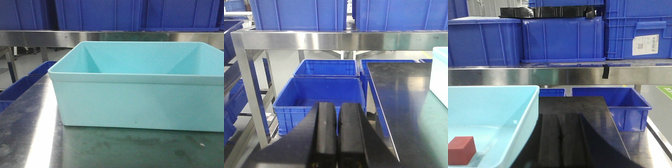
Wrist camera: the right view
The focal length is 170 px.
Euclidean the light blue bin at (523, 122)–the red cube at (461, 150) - 4.6 inches
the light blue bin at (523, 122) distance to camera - 10.2 inches
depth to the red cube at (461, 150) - 11.0 inches
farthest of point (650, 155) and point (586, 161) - Point (650, 155)
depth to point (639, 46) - 27.5 inches
